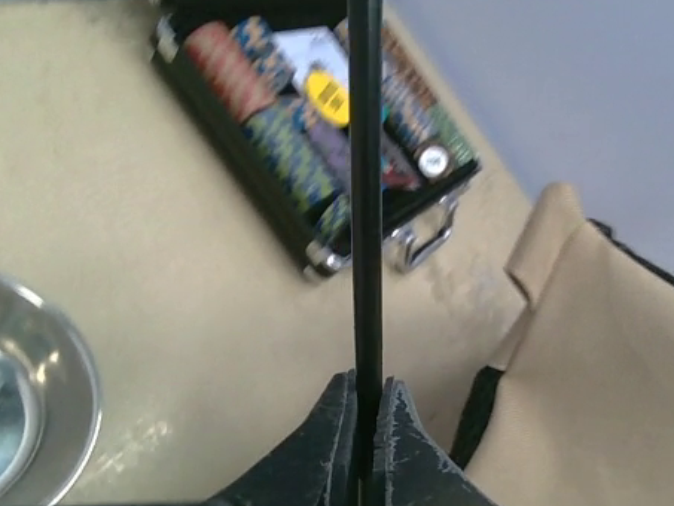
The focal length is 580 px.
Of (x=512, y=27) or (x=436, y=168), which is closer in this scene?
(x=436, y=168)

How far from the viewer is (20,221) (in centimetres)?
32.0

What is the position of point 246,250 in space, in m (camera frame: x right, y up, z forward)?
(-0.061, 0.001, 0.404)

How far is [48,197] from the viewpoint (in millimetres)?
337

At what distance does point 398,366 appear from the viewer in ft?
1.45

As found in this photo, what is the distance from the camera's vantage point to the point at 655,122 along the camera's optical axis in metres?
0.66

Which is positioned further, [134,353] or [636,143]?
[636,143]

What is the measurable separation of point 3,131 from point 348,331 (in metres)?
0.24

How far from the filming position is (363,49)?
0.10 m

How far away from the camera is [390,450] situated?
0.307 ft

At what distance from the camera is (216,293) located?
14.65 inches

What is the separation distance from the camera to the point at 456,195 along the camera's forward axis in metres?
0.57

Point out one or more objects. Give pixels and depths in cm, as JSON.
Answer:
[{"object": "pole", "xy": [365, 157], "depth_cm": 10.9}]

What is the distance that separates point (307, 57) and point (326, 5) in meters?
0.08

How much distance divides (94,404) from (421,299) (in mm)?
297

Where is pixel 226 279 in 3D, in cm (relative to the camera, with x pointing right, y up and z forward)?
(-7.0, -1.7, 38.3)

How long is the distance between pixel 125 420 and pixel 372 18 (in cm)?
26.0

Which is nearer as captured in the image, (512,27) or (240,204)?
(240,204)
